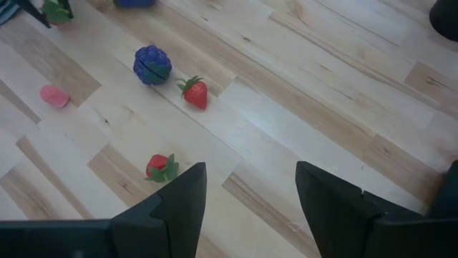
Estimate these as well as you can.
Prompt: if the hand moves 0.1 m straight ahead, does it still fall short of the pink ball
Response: yep

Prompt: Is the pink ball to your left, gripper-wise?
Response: yep

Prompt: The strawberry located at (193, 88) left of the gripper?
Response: yep

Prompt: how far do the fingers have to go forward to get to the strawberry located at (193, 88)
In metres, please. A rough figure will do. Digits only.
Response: 0.20

